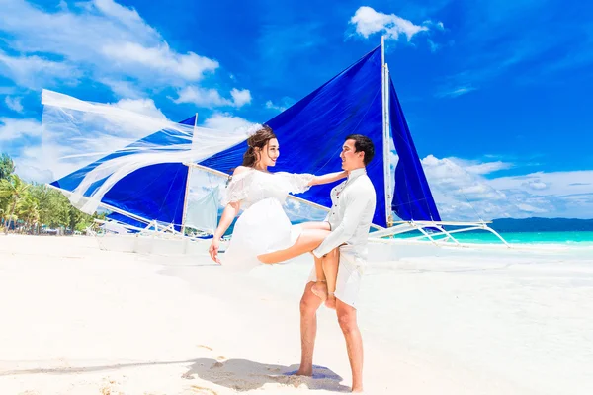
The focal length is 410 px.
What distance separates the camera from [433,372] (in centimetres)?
310

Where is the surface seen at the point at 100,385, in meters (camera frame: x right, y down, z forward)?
(-1.11, 1.06, 2.31)

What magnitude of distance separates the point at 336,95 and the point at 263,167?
9.34 metres

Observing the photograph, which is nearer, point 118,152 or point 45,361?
point 45,361

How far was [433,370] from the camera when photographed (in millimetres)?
3154

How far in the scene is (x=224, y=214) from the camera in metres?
2.80

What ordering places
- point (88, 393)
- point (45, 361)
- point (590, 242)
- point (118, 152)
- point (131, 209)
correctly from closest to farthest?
point (88, 393) < point (45, 361) < point (118, 152) < point (131, 209) < point (590, 242)

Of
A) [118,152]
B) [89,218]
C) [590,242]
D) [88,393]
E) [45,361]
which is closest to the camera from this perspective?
[88,393]

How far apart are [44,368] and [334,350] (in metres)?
2.19

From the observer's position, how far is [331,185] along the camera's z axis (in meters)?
11.3

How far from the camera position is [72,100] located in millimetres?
5391

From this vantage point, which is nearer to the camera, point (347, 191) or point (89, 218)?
point (347, 191)

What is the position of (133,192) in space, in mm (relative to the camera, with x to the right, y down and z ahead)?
(-8265, -276, 20781)

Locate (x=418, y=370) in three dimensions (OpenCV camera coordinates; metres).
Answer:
(0.93, 1.32, 3.11)

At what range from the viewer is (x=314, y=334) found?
9.33 ft

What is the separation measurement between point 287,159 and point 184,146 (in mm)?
5746

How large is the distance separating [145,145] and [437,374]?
455 cm

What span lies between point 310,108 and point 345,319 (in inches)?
377

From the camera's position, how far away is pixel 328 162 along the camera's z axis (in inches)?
452

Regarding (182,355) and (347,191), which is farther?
(182,355)

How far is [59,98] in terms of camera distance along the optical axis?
17.3 feet

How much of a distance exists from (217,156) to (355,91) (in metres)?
4.49

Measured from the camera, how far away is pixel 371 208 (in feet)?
8.63
